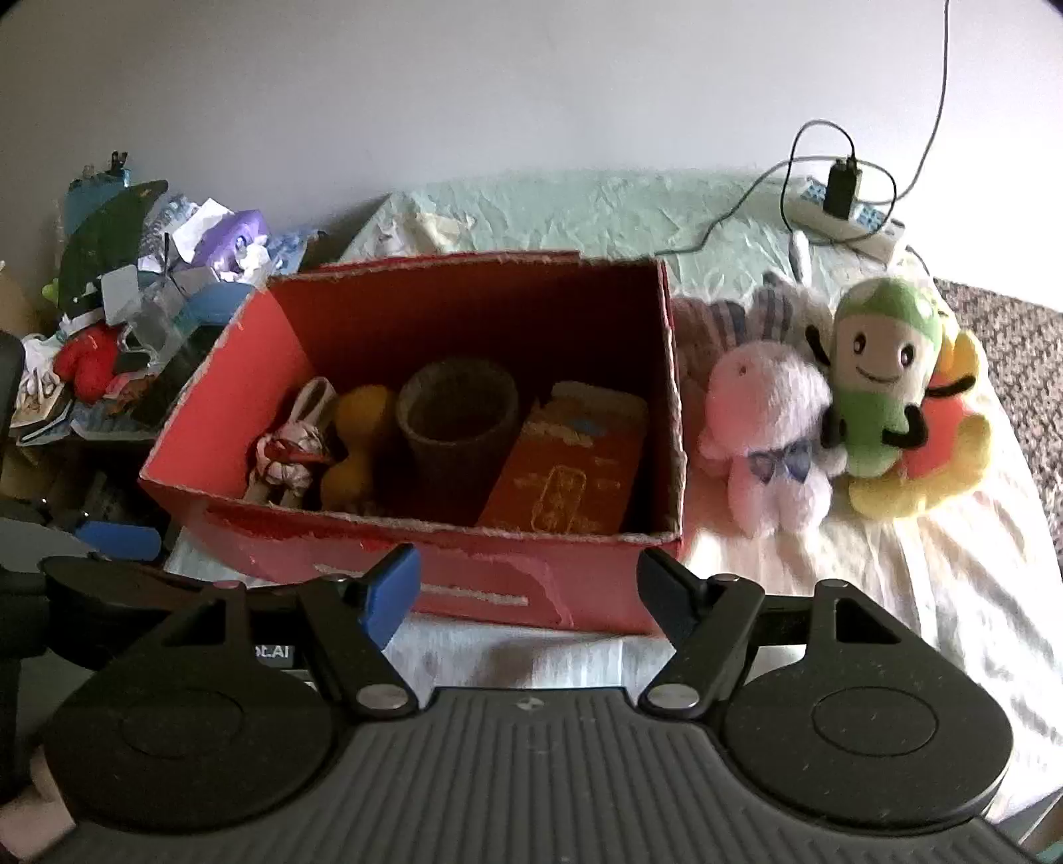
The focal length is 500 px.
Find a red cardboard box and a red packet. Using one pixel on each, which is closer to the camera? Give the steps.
Red cardboard box: at (466, 585), depth ≈ 23.4 cm
Red packet: at (572, 466), depth ≈ 30.7 cm
Depths: 23.4 < 30.7
Answer: red cardboard box
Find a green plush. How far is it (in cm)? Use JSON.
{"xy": [877, 379], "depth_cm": 24.7}
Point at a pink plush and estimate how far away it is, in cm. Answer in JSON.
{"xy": [771, 432], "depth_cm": 25.8}
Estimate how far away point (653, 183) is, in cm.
63.6
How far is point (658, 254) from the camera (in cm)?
50.1
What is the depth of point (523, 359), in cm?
36.5
